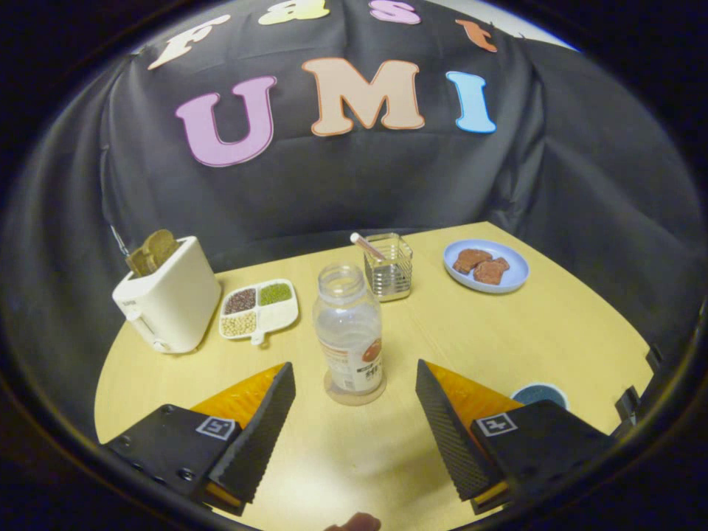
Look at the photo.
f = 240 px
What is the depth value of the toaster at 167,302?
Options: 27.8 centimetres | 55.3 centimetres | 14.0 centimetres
27.8 centimetres
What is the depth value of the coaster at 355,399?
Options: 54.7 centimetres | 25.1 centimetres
25.1 centimetres
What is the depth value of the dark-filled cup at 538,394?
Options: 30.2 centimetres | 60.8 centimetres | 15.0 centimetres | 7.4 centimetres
15.0 centimetres
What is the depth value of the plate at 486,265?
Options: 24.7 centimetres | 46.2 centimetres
46.2 centimetres
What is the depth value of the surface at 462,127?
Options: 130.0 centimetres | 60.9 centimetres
60.9 centimetres
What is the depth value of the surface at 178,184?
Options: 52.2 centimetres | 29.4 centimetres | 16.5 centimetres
52.2 centimetres
